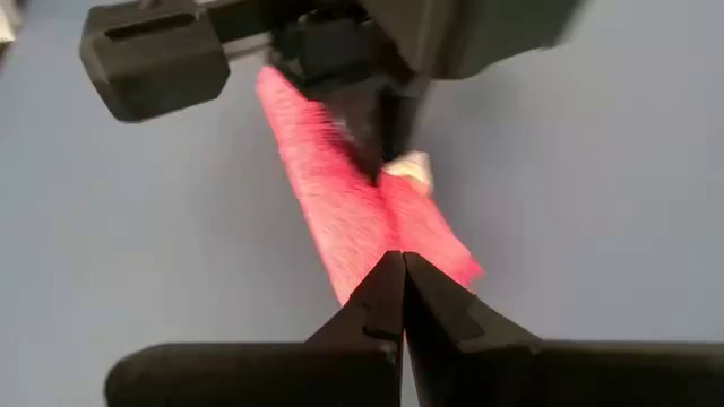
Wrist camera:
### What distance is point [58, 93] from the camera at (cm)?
Its depth is about 28.5 centimeters.

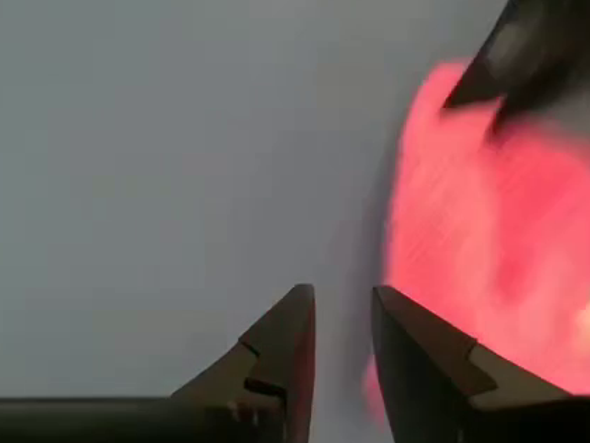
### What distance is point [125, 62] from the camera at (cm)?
Its depth is about 21.9 centimeters.

